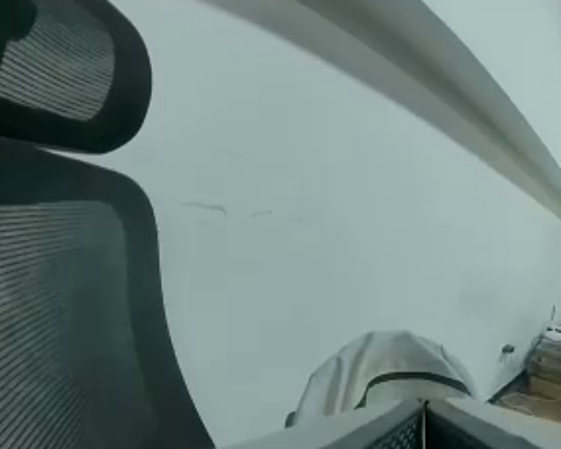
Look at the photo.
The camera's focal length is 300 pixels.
Q1. the depth at the spot at [250, 345]? (in cm) Answer in JSON.
A1. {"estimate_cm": 56.9}

Q2. Please report the distance between the lens and the spot at [233, 390]. (in cm) Answer in JSON.
A2. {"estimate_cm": 55.5}

Q3. Give me the depth of the spot at [439, 182]. (in cm) Answer in JSON.
A3. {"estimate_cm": 75.4}

Q4. From where this photo was taken, how far away is the spot at [467, 345]? (in cm) Answer in JSON.
A4. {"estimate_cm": 92.0}

Q5. How far does the spot at [304, 292] lie from the point of view of this shot? (in cm) Answer in JSON.
A5. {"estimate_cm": 60.8}

Q6. What's the depth to the spot at [243, 327]? (in cm) Answer in JSON.
A6. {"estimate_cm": 56.1}

Q7. does the spot at [406, 40] sit further than 100 cm away from the lens
Answer in JSON.
A7. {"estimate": false}

